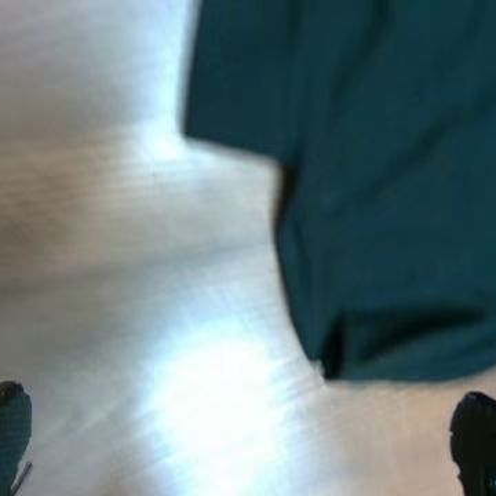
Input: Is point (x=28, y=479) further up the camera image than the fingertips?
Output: No
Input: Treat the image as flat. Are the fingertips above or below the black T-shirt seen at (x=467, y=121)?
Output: Below
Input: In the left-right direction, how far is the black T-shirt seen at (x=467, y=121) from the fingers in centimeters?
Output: 14.7 cm right
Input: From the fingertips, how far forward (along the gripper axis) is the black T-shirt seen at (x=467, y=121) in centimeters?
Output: 22.8 cm
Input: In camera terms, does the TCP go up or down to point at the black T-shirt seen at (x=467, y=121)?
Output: Up
